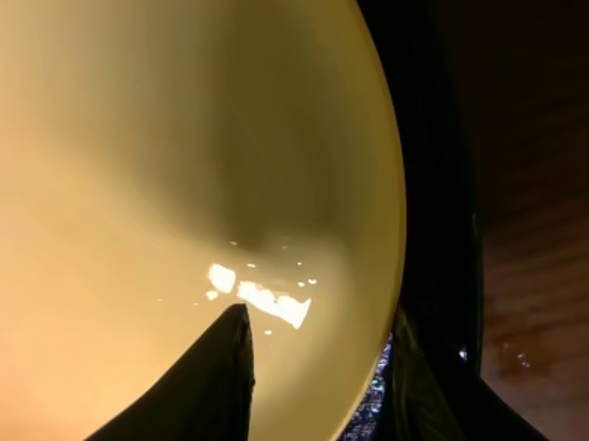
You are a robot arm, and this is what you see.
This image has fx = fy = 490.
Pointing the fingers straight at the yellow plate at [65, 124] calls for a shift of 5.9 centimetres left and 3.3 centimetres up.
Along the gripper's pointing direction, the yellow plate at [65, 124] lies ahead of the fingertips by 3.6 centimetres.
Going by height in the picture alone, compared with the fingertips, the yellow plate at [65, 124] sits higher.
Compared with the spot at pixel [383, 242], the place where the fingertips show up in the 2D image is lower.
